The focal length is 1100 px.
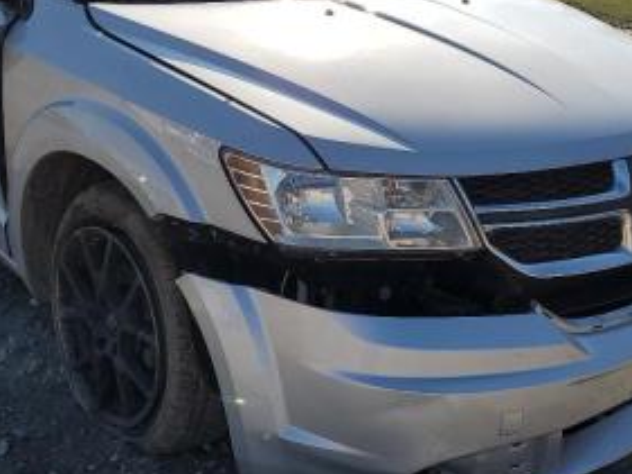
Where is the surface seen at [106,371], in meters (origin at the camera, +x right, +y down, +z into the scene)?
(-0.63, 0.41, 3.30)

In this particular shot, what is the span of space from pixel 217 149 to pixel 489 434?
0.93 meters

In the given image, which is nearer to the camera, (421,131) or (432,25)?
(421,131)

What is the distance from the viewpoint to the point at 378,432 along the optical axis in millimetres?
2554

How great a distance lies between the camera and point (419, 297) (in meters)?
2.56

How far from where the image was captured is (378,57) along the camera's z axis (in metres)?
2.97

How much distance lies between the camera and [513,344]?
2.54 m

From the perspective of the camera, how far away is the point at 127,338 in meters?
3.17

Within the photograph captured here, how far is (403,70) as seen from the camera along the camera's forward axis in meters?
2.90

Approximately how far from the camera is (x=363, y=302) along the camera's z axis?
2537mm

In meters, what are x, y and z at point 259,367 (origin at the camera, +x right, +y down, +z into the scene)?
(-0.14, 0.31, 2.63)

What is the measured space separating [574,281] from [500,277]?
216 mm

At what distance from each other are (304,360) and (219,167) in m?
0.51

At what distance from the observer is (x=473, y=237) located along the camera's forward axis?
256cm

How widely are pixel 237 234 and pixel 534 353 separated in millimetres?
747

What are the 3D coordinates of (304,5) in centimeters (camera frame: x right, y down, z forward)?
(-4, -72, 338)

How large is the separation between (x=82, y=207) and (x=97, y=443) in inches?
29.7

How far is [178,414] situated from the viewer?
3.01 metres

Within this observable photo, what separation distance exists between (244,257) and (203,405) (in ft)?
1.91

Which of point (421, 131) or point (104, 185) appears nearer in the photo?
point (421, 131)
